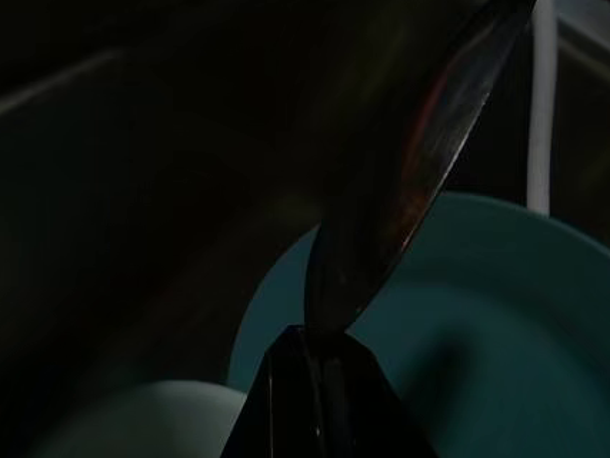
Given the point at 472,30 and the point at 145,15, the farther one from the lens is the point at 145,15.
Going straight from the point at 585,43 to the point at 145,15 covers 23 cm.
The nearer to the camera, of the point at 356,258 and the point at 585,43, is the point at 356,258.
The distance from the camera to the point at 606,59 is 31 cm.
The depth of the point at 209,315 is 30 cm.
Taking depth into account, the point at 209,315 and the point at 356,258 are 22 cm apart.
